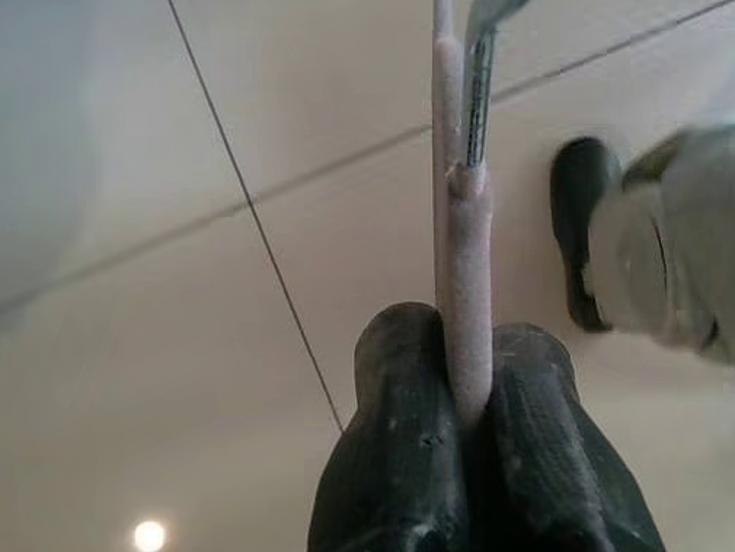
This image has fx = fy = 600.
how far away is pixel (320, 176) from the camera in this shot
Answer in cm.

Approximately 63.3 cm.

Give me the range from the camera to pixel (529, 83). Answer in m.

The depth is 0.578 m.

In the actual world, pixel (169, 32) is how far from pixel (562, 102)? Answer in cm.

My estimate is 41.5 cm.

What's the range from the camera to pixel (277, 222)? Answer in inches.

Maybe 25.6 in.

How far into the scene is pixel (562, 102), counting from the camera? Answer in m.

The depth is 0.574 m.

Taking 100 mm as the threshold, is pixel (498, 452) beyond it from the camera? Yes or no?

No

